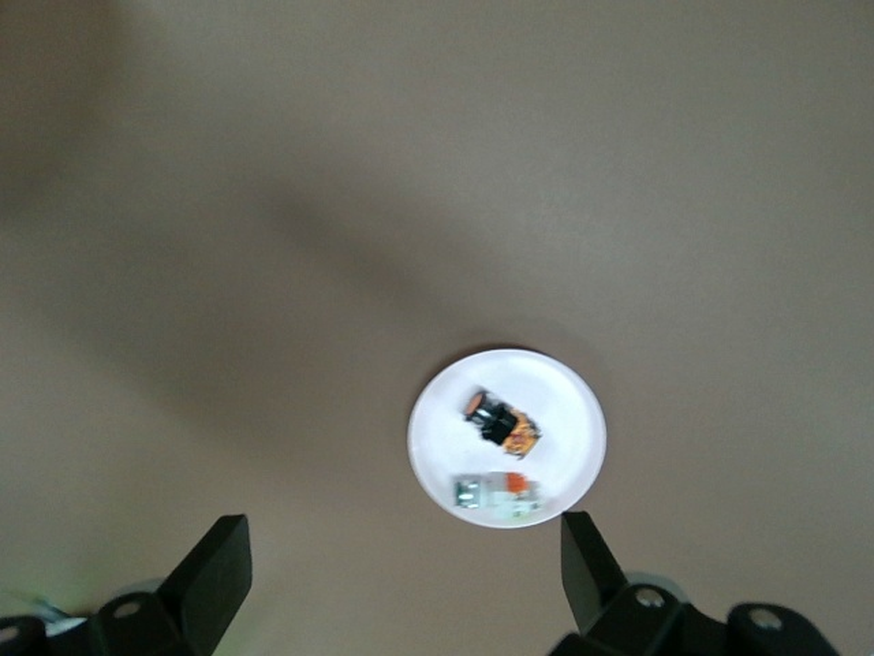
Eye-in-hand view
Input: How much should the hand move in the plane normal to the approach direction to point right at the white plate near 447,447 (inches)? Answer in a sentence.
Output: The alignment correction needed for the white plate near 447,447 in the gripper's frame is 0.8 in to the right and 3.8 in down.
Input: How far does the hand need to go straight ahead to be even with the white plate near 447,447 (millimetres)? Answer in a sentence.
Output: Counting only the direction the gripper points, the white plate near 447,447 is ahead of the jaw tips by 346 mm.
